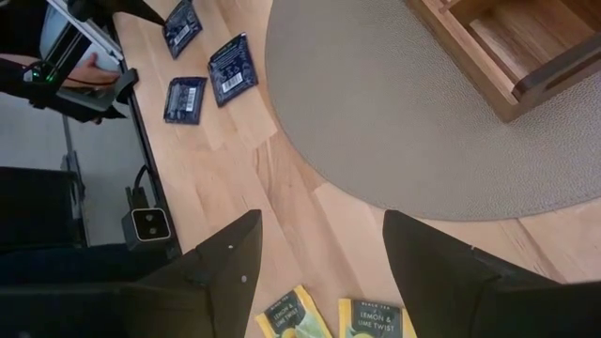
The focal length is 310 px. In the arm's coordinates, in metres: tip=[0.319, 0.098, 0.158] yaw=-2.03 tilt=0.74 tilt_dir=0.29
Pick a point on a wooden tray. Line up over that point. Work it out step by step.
Wooden tray: at (508, 52)
Where the gripper would land: (419, 221)
Error right in the picture ≈ 0.072 m
Error up in the picture ≈ 0.124 m
Picture right, in the arm's axes = (cos(yaw), sin(yaw)) = (cos(-2.03), sin(-2.03)) = (-0.443, -0.896)
Picture up, in the arm's axes = (-sin(yaw), cos(yaw)) = (0.896, -0.443)
Move = error right × picture right + error up × picture up = 0.072 × (-0.443, -0.896) + 0.124 × (0.896, -0.443) = (0.079, -0.119) m
Goal = tip + move = (0.319, 0.098) + (0.079, -0.119) = (0.398, -0.021) m
Distance to move = √(0.079² + (-0.119)²) = 0.143 m
Lined up to begin with (within 0.02 m)? 0.143 ≥ 0.02, so no
